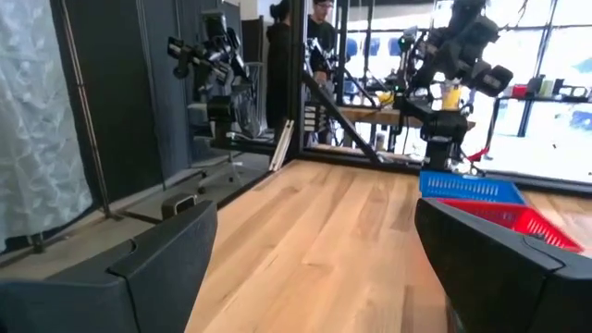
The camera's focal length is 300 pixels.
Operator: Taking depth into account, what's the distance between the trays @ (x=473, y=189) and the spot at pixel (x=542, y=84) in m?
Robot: Around 4.00 m, point to point.
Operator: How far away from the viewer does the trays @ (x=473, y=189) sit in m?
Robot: Looks like 0.54 m.
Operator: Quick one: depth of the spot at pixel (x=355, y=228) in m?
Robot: Close to 0.49 m.
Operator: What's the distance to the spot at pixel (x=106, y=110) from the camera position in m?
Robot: I'd say 2.08 m.
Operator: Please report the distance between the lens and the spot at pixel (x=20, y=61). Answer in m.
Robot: 1.57 m or so.
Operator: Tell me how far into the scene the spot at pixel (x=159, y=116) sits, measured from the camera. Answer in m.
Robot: Roughly 2.51 m.
